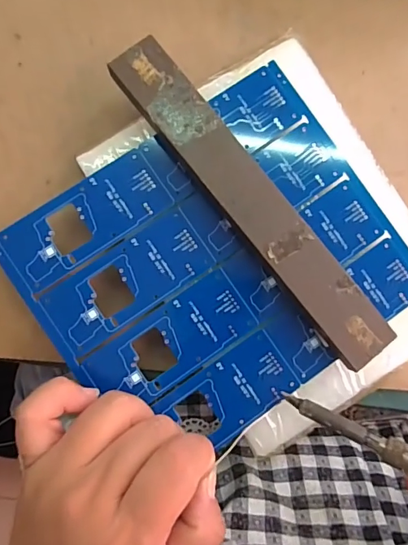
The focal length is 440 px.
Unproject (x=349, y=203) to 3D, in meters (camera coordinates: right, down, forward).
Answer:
(0.085, -0.040, 0.249)

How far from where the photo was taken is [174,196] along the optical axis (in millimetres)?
248

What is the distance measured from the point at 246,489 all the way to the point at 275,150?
195 millimetres

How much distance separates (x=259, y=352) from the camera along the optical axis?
24.3 cm

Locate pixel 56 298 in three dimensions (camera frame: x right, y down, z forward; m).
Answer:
(-0.079, 0.014, 0.243)

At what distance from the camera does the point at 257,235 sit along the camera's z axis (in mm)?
232

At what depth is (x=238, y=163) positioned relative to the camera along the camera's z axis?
235 mm

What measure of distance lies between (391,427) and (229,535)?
135mm

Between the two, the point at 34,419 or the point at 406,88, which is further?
the point at 406,88

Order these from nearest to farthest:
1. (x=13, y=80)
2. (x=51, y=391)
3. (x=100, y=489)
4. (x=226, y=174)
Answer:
(x=100, y=489) < (x=51, y=391) < (x=226, y=174) < (x=13, y=80)

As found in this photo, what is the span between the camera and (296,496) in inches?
10.10

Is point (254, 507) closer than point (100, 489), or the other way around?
point (100, 489)

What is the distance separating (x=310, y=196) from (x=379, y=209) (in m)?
0.041

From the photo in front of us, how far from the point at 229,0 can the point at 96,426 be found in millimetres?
266

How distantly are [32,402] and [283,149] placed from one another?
18.4cm

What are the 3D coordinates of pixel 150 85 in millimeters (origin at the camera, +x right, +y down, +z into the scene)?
(-28, -101, 236)

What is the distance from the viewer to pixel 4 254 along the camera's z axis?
0.244 meters

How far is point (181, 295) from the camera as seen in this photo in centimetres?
24.4

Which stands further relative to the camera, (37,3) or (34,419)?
(37,3)

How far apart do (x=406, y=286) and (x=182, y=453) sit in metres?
0.155

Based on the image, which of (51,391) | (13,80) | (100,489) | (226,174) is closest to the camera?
(100,489)

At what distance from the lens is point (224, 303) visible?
0.244 metres

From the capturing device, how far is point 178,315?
0.798 ft
